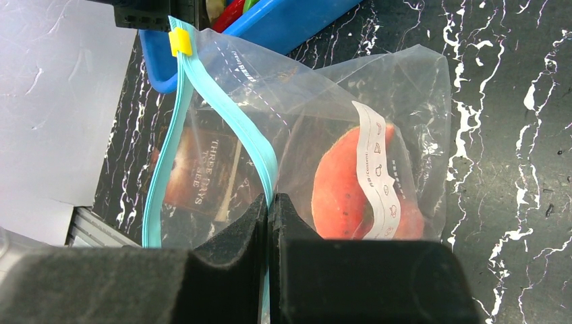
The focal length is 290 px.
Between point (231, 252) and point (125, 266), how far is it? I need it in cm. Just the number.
4.5
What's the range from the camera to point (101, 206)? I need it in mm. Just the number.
662
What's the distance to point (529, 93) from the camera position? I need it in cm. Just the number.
29.7
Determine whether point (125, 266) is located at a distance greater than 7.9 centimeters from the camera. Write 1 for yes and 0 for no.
0
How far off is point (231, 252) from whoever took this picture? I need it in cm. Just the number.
7.6
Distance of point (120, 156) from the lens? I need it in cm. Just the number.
64.9
